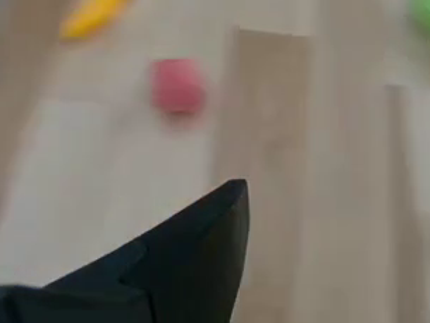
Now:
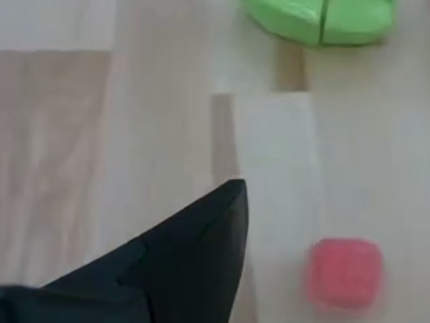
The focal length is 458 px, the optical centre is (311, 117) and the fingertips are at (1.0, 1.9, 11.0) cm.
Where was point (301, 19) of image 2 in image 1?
out of view
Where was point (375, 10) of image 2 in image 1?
out of view
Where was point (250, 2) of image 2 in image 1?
[427, 16]
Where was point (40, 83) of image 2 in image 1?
[263, 58]
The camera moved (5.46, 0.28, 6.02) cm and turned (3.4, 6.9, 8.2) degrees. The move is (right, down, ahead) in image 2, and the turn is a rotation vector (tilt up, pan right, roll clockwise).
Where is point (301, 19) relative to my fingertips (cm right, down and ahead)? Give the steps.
In image 1: out of view, so can't triangulate
Estimated depth ≈ 20.3 cm
Right of the camera = (x - centre x) * depth / focal length = (301 - 311) * 20.3 / 458 = -0.4 cm
Down from the camera = (y - centre y) * depth / focal length = (19 - 117) * 20.3 / 458 = -4.3 cm
From the fingertips = (right, down, depth) - fingertips = (-0.4, -4.3, 20.3) - (1.0, 1.9, 11.0) = (-1.4, -6.2, 9.3) cm
Between the fingers? no
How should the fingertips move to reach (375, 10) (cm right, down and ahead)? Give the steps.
In image 1: out of view, so can't triangulate
Estimated depth ≈ 20.5 cm
Right of the camera = (x - centre x) * depth / focal length = (375 - 311) * 20.5 / 458 = 2.9 cm
Down from the camera = (y - centre y) * depth / focal length = (10 - 117) * 20.5 / 458 = -4.8 cm
From the fingertips = (right, down, depth) - fingertips = (2.9, -4.8, 20.5) - (1.0, 1.9, 11.0) = (1.9, -6.7, 9.5) cm
Between the fingers? no
